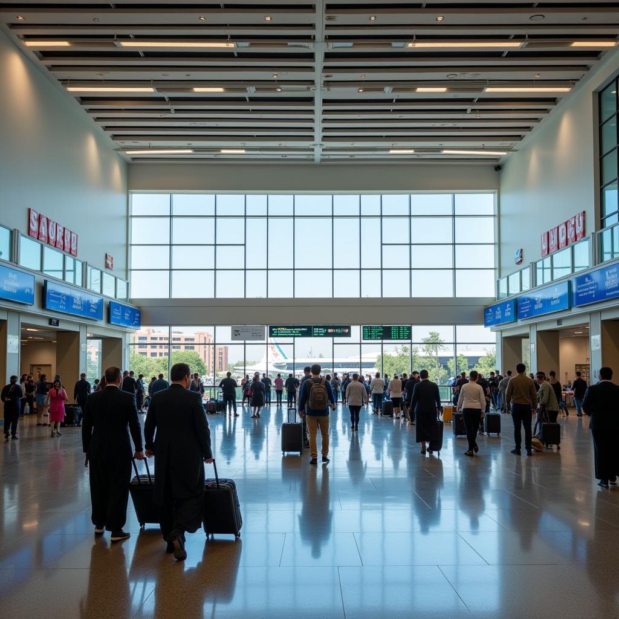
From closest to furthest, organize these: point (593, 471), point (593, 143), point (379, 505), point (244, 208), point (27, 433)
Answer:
point (379, 505) < point (593, 471) < point (27, 433) < point (593, 143) < point (244, 208)

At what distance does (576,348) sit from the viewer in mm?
29531

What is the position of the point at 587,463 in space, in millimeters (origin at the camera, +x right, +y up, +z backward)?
(4758, -2640, -10664)

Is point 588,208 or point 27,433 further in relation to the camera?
point 588,208

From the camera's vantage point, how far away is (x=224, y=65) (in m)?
20.0

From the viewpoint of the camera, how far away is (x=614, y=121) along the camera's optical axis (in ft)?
63.4

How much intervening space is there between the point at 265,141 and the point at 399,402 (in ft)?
42.5

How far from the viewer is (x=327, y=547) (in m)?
5.57

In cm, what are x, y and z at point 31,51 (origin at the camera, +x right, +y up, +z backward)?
(-846, 787, -1900)

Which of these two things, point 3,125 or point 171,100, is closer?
point 3,125

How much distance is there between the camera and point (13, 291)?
17219mm

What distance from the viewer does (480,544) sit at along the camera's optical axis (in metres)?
5.63

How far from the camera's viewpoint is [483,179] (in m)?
30.8

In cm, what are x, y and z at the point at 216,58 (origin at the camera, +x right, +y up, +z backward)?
(-291, 782, -1942)

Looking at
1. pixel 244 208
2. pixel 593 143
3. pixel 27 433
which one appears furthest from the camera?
pixel 244 208

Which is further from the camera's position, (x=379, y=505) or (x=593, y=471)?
(x=593, y=471)

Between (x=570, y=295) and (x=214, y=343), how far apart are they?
17265mm

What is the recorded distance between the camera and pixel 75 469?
10.1 meters

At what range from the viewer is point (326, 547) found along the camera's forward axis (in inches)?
219

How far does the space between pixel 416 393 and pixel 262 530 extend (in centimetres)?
627

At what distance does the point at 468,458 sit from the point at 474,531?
5429mm

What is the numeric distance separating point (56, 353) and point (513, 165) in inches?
844

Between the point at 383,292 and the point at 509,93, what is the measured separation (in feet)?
38.5
